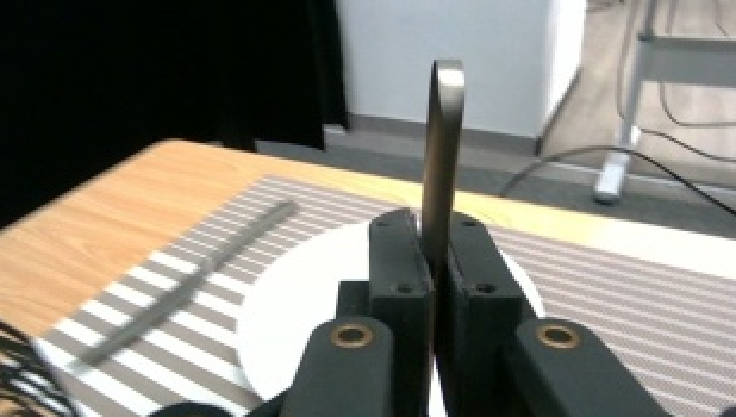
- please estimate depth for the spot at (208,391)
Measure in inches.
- 12.8 in
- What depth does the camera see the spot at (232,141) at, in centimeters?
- 168.9 cm
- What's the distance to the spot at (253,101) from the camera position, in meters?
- 1.654 m
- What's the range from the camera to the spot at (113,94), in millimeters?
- 1467 mm
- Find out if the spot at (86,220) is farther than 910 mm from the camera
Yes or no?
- no
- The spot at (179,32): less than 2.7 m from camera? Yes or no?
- yes
